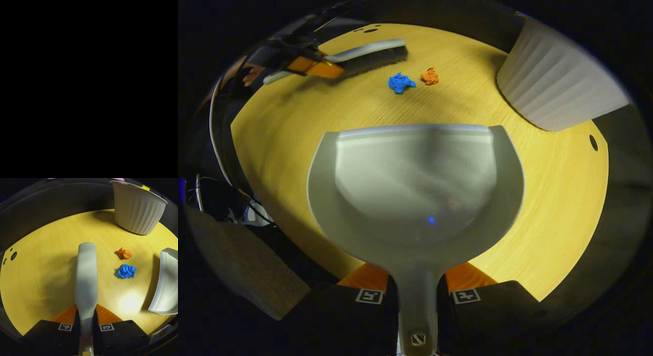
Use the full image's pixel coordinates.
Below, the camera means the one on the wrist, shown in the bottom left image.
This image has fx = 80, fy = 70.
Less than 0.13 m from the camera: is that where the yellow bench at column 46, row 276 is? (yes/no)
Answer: No.
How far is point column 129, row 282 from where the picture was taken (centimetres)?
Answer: 16.4
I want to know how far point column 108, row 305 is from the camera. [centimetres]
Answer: 14.8
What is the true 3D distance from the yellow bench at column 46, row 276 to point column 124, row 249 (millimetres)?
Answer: 223
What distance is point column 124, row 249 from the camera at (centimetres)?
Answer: 19.6
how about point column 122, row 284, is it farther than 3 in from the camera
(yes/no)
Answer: Yes.
